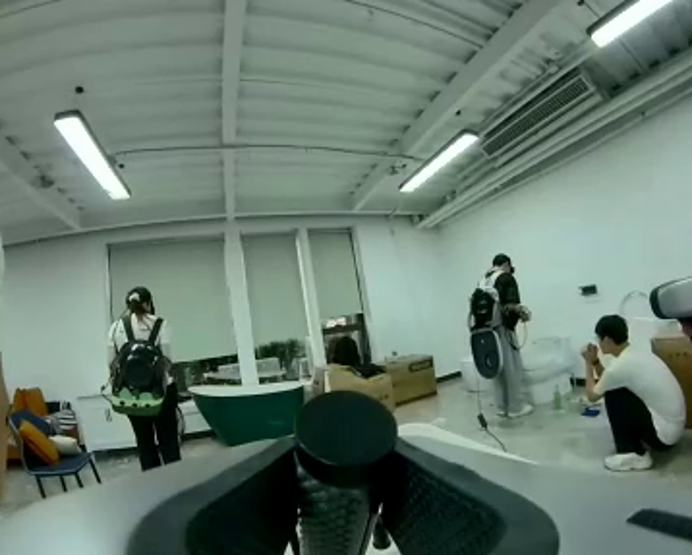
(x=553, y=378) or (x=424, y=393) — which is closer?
(x=553, y=378)

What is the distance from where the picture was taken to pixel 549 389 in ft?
7.880

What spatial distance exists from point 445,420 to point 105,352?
3.869 metres

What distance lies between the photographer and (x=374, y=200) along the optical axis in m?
4.050

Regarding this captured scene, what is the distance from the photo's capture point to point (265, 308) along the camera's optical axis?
367.7 cm

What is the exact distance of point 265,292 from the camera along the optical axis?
371.8 centimetres

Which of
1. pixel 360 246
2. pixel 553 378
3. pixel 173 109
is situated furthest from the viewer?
pixel 360 246

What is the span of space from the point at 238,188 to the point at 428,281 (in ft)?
9.714

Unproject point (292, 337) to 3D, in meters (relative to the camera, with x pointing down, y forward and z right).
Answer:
(0.787, 3.729, -0.698)

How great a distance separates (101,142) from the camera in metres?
1.830

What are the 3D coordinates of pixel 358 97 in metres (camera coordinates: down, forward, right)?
(-1.439, 2.147, 0.107)

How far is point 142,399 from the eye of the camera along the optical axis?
136.3 cm

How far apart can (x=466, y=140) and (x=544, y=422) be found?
2.526 metres

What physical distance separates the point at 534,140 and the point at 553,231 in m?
1.029

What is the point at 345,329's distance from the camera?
13.006 ft

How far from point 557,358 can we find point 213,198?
4.162 meters

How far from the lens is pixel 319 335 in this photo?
3.767 meters

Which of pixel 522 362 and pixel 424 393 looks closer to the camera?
pixel 522 362

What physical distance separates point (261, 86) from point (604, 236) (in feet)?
10.868

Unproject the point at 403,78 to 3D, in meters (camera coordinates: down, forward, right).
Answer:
(-1.520, 1.990, 0.439)

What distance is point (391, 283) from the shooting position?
164.60 inches

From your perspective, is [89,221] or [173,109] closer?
[173,109]

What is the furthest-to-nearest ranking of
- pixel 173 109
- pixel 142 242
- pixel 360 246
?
pixel 360 246, pixel 142 242, pixel 173 109
